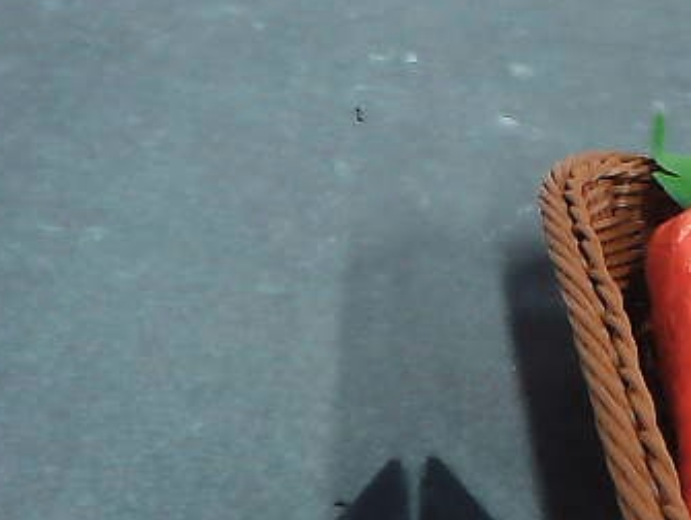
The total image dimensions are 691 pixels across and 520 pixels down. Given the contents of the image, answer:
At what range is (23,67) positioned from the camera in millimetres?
483

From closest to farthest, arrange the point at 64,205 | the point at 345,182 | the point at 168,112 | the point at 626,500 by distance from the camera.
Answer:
1. the point at 626,500
2. the point at 64,205
3. the point at 345,182
4. the point at 168,112

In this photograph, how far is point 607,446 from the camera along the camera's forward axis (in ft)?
0.702

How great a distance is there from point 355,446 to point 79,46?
1.022 ft

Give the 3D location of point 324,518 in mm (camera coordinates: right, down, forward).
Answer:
(-6, 74, 269)

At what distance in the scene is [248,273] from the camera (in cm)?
36.2

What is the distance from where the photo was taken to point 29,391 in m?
0.300

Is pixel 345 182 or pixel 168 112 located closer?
pixel 345 182

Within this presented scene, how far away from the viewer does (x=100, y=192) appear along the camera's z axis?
397 millimetres

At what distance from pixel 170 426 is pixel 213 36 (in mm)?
309

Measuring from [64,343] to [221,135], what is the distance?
159 mm

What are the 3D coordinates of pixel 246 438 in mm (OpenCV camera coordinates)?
(-30, 55, 292)

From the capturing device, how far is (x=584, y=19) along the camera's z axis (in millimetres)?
643

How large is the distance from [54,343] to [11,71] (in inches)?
8.27

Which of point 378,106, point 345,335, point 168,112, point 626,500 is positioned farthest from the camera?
point 378,106

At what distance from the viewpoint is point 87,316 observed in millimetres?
332

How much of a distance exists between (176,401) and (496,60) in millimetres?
341

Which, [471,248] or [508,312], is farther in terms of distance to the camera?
[471,248]

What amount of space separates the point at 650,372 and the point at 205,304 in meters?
0.158

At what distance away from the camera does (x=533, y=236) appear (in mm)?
404

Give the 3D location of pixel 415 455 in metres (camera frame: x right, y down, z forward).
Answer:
(0.022, 0.061, 0.292)

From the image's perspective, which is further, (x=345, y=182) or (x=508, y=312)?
(x=345, y=182)

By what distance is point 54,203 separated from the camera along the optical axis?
386 millimetres
